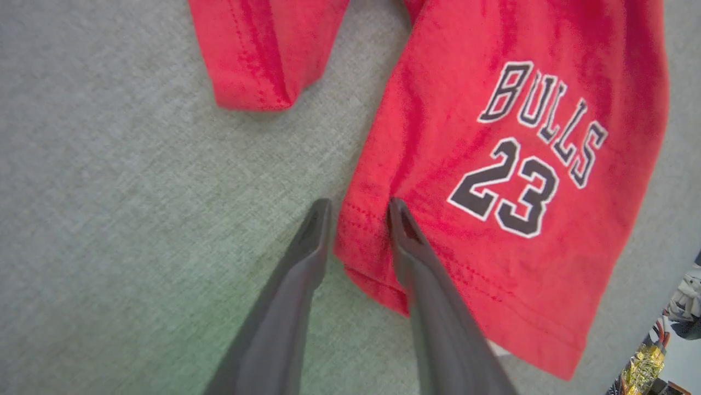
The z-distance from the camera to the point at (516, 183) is 108 millimeters.
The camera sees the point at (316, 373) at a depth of 99 millimeters.
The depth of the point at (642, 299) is 143 millimeters.
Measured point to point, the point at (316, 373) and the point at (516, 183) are 108 millimeters apart.
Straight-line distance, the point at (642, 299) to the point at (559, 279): 82 millimeters.
